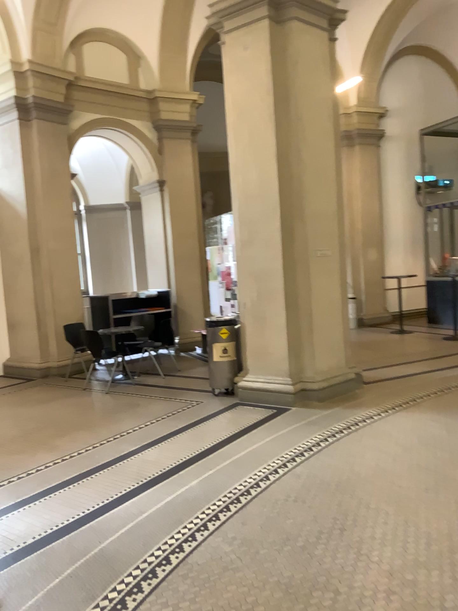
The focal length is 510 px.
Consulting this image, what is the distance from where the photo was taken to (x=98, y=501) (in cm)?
338

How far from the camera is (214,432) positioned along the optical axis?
15.2 ft

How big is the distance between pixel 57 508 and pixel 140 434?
1.43 metres

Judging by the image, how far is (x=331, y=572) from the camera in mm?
2445

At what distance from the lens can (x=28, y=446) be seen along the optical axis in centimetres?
457

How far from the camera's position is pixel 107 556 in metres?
2.71

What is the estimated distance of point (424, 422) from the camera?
4.47m

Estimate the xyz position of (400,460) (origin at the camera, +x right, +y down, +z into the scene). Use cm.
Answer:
(124, 114, 370)

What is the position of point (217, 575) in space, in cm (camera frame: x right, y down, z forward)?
(-6, 132, 248)

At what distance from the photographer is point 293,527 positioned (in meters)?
2.88

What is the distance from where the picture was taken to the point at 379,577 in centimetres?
238

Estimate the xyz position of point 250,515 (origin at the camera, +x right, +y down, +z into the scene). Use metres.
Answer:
(0.12, 1.26, 3.04)

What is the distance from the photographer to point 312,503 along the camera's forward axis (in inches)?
124

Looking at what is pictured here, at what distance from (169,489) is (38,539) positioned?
0.89 m
